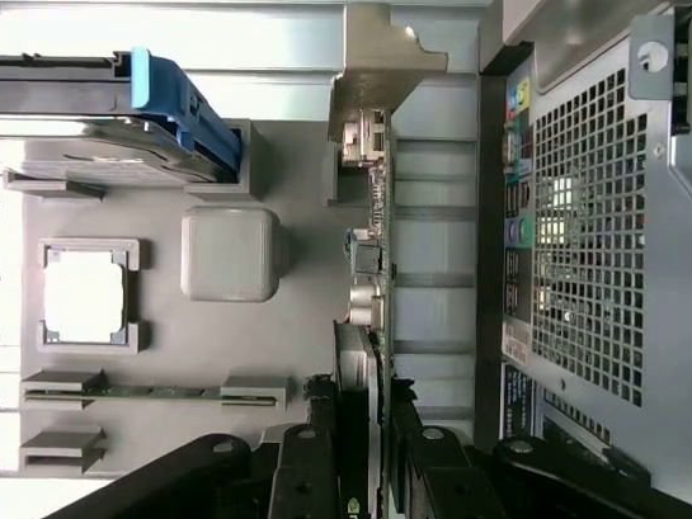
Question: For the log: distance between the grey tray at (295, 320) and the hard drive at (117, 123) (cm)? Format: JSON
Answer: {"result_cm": 17.0}

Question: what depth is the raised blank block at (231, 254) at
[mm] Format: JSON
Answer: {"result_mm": 149}

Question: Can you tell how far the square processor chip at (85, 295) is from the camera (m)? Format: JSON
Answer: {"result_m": 0.274}

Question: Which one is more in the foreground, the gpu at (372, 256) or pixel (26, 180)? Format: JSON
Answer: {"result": "gpu at (372, 256)"}

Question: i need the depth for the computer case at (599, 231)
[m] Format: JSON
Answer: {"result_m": 0.184}

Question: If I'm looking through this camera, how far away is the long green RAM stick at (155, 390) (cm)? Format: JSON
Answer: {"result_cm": 28.1}

